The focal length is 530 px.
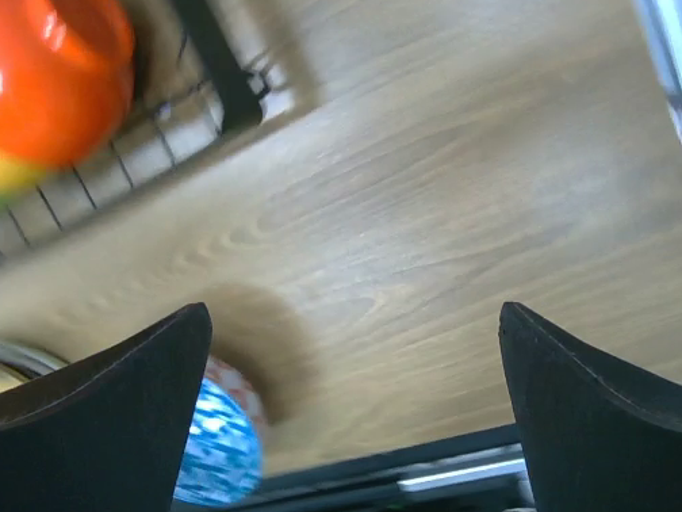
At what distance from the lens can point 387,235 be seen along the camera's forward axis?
1.085ft

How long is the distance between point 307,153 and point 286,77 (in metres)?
0.046

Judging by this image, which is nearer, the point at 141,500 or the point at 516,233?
the point at 141,500

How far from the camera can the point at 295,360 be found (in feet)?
1.277

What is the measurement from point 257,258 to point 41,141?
0.145 m

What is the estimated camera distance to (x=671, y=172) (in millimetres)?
269

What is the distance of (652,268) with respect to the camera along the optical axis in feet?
0.953

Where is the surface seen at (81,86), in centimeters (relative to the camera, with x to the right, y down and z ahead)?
(-12.6, -8.3, 26.3)

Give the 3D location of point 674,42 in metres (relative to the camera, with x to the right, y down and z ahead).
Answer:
(0.174, -0.111, 0.262)

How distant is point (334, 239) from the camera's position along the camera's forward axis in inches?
13.50

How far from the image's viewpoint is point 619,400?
0.257ft

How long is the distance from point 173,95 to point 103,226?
4.69 inches

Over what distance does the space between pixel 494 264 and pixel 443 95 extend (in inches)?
4.13

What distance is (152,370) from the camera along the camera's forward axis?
0.377 ft

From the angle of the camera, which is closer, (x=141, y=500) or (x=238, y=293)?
(x=141, y=500)

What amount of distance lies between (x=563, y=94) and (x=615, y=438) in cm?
23.7

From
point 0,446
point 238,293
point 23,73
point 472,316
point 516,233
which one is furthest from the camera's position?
point 238,293

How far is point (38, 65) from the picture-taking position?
24.8cm

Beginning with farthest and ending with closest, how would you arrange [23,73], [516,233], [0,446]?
1. [516,233]
2. [23,73]
3. [0,446]

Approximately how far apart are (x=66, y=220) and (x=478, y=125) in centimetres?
30.1

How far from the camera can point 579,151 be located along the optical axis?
0.279 meters

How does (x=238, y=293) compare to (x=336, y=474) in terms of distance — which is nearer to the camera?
(x=238, y=293)

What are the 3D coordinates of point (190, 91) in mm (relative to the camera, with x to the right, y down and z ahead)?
(-93, -102, 331)
